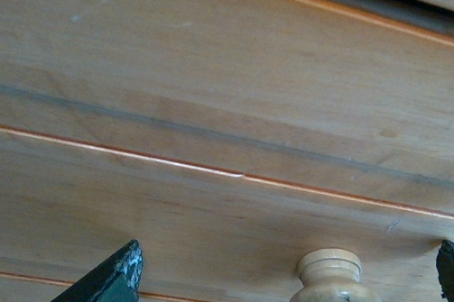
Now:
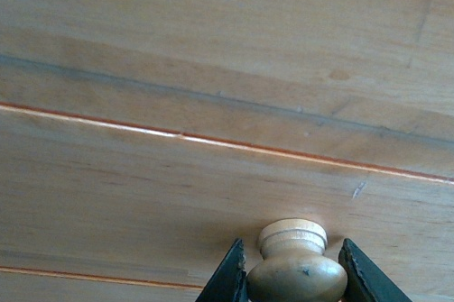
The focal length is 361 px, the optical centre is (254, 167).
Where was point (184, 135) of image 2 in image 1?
[246, 176]
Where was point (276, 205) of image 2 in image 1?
[317, 235]
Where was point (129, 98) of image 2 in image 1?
[205, 145]
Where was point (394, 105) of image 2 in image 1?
[433, 158]
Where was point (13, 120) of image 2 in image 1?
[101, 158]
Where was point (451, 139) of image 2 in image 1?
out of view
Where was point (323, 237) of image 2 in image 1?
[359, 266]
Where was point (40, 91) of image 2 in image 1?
[129, 136]
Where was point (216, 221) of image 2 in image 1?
[260, 247]
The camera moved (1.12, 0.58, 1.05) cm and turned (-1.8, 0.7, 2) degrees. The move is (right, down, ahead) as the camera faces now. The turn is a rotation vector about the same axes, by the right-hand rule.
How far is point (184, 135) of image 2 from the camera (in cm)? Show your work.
In image 1: (246, 176)
Lens distortion: small
Corrected for the turn = (246, 176) rotated by (1.8, -0.7, -2) degrees = (242, 165)
Parallax in x = 242 - 184 = 58 px
Pixels from centre = 242 - 254 = -12 px
Depth = (focal length * move right - pixels from centre * move ahead) / parallax = (361 * 1.12 - (-12) * 1.05) / 58 = (404.32 - (-12.6)) / 58 = 416.92 / 58 = 7.2 cm
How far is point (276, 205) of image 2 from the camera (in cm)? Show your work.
In image 1: (317, 235)
Lens distortion: small
Corrected for the turn = (317, 235) rotated by (1.8, -0.7, -2) degrees = (314, 221)
Parallax in x = 314 - 276 = 38 px
Pixels from centre = 314 - 254 = 60 px
Depth = (focal length * move right - pixels from centre * move ahead) / parallax = (361 * 1.12 - 60 * 1.05) / 38 = (404.32 - 63) / 38 = 341.32 / 38 = 9.0 cm
